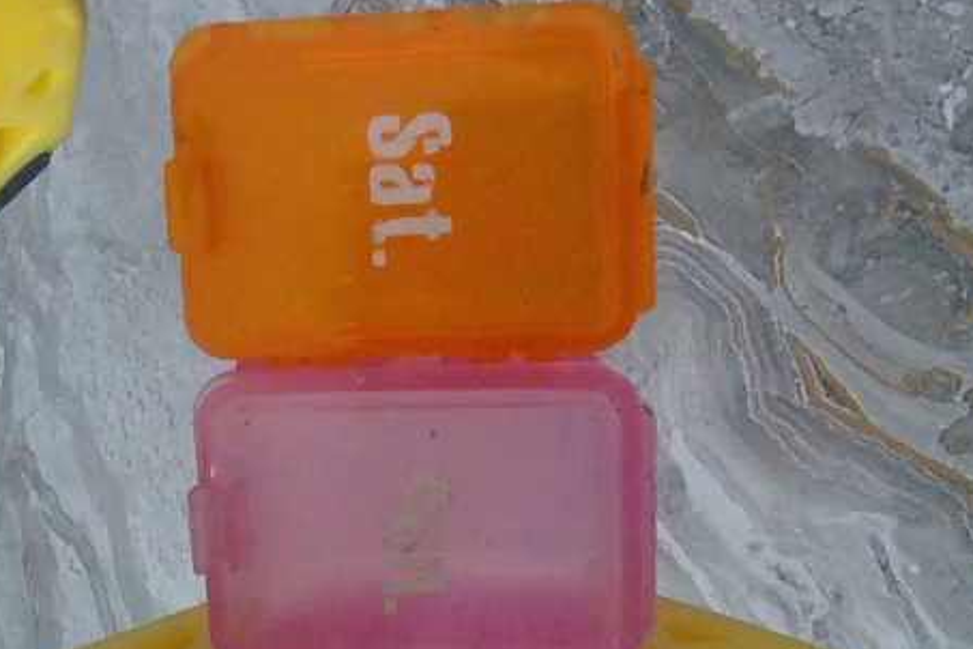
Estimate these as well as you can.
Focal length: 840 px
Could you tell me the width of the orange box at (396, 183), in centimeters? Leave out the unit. 2.8
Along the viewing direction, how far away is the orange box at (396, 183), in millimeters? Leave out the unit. 68
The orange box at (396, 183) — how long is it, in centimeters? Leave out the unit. 4.0
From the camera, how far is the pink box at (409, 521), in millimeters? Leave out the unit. 72
